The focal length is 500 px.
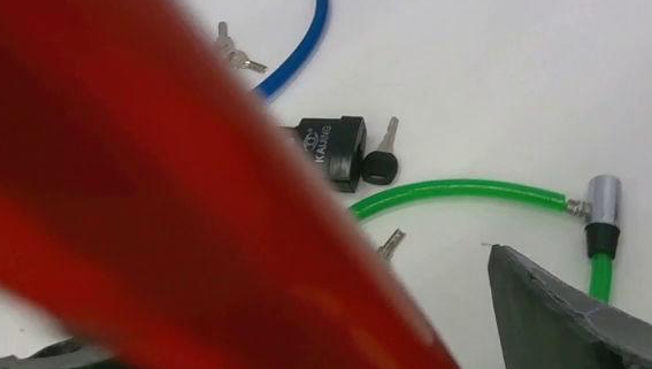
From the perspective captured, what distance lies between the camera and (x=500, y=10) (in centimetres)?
43.5

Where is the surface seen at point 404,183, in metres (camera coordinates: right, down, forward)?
(0.058, -0.001, 0.359)

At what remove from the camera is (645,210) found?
31.7 centimetres

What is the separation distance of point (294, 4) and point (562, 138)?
27.4 centimetres

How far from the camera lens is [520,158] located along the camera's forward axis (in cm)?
35.4

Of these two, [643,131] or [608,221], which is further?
[643,131]

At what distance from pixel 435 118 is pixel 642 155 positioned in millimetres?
155

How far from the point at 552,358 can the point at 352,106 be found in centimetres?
32.8

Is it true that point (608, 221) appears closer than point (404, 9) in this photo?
Yes

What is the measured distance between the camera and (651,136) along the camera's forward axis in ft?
1.137

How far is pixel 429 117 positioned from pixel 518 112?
0.069 meters

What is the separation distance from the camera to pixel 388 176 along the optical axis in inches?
14.06

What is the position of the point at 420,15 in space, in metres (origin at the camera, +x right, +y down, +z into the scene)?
(0.086, -0.153, 0.446)

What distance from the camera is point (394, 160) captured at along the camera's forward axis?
0.364 m

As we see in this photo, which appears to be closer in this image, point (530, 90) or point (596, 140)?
point (596, 140)

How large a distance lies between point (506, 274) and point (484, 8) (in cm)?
37.4

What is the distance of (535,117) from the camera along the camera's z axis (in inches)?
14.59

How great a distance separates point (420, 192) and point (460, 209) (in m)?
0.031

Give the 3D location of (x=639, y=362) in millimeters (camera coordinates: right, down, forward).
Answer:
(41, 23, 60)

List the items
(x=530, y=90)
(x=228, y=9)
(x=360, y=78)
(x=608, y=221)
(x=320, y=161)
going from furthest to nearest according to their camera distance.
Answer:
(x=228, y=9) → (x=360, y=78) → (x=530, y=90) → (x=320, y=161) → (x=608, y=221)

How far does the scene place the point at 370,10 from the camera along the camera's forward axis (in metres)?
0.458

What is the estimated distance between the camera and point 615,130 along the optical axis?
0.354 meters

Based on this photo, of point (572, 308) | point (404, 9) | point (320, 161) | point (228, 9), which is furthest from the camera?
point (228, 9)
